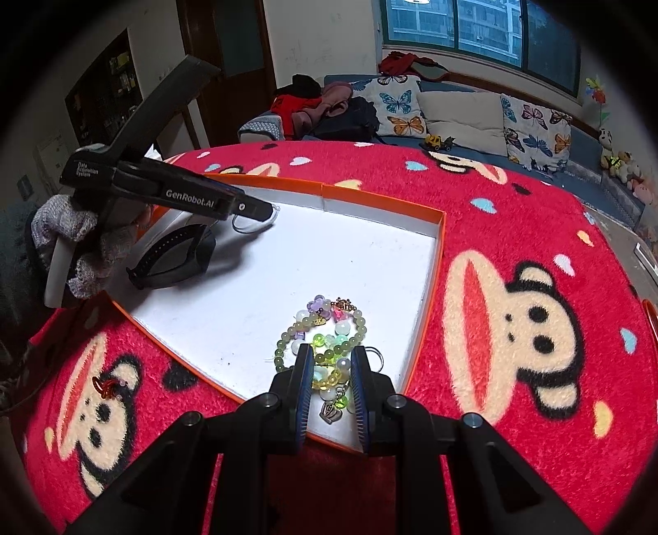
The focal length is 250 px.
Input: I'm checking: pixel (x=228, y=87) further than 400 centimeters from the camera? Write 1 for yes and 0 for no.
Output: 0
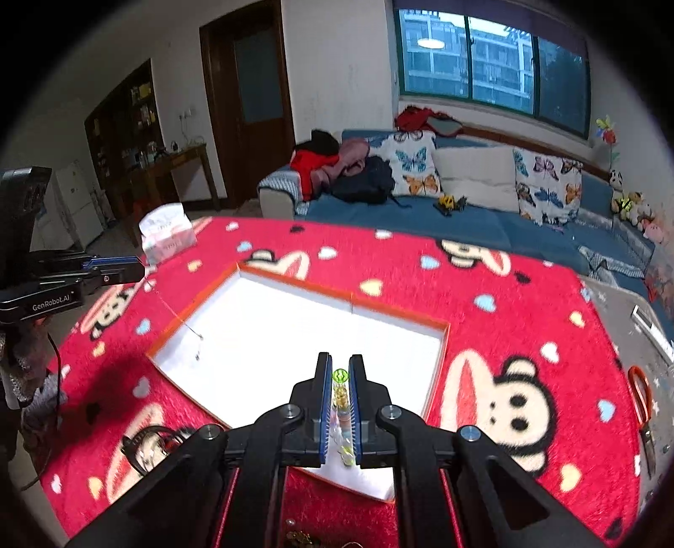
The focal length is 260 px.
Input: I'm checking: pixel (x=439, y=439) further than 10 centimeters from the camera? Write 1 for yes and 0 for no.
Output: 0
